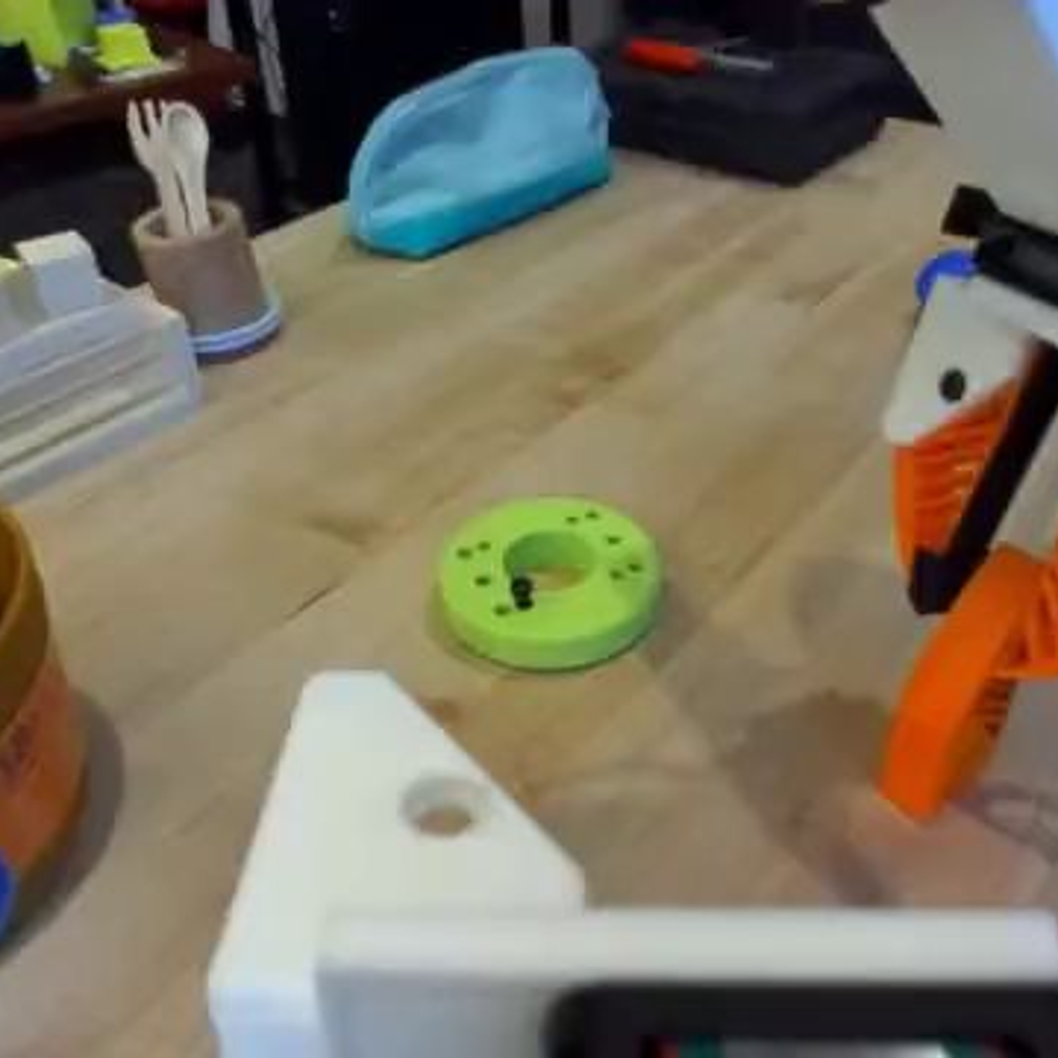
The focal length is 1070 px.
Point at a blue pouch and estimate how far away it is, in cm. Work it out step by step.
Location: (483, 148)
Edges: (444, 78), (502, 225)
Size in pixels = √((502 - 444)² + (225 - 78)²) = 158 px
Real size ≈ 9.9 cm
Distance = focal length × real size / size in pixels = 1070 × 9.9 / 158 = 67.0 cm
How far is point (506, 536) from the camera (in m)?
0.437
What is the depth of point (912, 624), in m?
0.423
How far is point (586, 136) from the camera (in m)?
0.769
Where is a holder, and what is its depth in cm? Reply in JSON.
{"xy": [204, 268], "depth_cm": 57.0}
